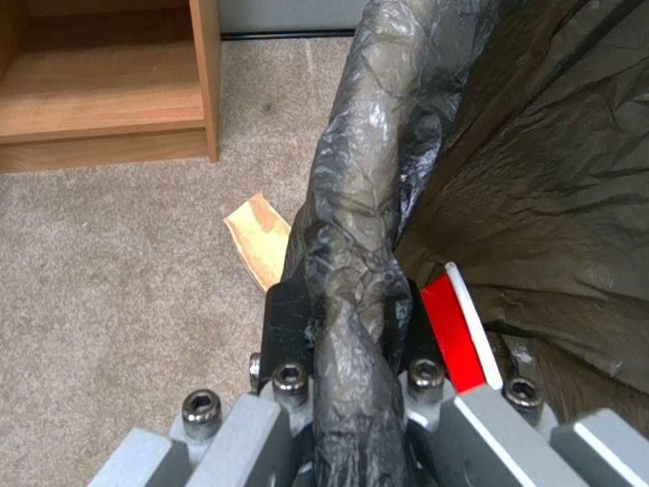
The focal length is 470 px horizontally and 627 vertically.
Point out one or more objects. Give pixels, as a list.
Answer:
- folded dark liner [356, 267]

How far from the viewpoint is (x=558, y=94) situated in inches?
8.40

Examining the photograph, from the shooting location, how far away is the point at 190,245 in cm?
68.4

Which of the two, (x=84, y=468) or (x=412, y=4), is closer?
(x=412, y=4)

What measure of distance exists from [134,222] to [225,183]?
151 mm

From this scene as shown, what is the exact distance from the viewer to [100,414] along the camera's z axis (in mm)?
542

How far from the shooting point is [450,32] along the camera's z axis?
0.145 meters

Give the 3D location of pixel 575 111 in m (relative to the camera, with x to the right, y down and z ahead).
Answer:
(0.113, -0.045, 0.216)

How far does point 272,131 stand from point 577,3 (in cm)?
67.8

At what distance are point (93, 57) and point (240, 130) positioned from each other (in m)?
0.287

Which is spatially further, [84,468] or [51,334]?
[51,334]

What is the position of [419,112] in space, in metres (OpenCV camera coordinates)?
(0.029, -0.030, 0.144)

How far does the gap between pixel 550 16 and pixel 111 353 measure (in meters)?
0.565

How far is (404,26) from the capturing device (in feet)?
0.451

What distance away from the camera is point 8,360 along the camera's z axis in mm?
571

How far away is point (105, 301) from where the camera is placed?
625 millimetres

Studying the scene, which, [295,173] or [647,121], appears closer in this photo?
[647,121]

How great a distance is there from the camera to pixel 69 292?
2.065ft
